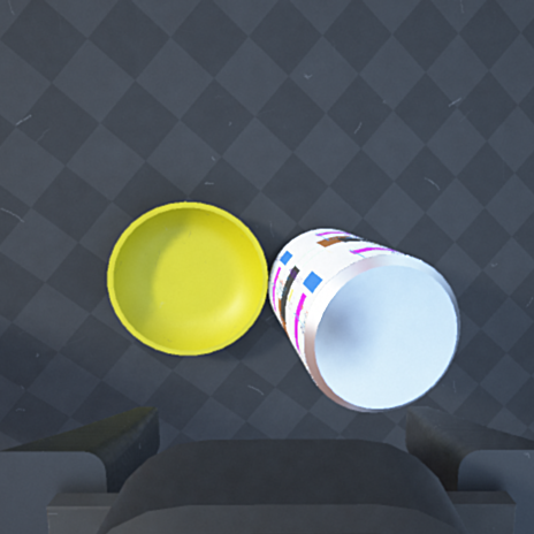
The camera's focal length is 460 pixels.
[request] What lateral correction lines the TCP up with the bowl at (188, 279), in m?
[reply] left by 0.059
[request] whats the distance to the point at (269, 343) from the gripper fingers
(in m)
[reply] 0.142
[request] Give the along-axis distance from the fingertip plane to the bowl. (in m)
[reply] 0.126
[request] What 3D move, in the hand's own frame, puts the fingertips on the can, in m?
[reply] right by 0.035, up by 0.031, forward by 0.035
